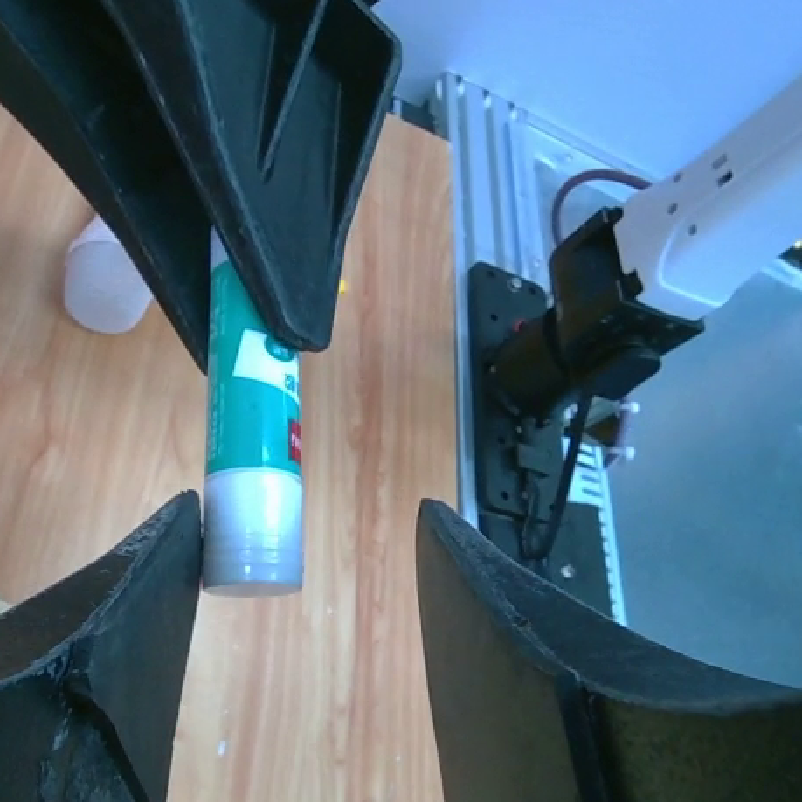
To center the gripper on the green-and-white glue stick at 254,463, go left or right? left
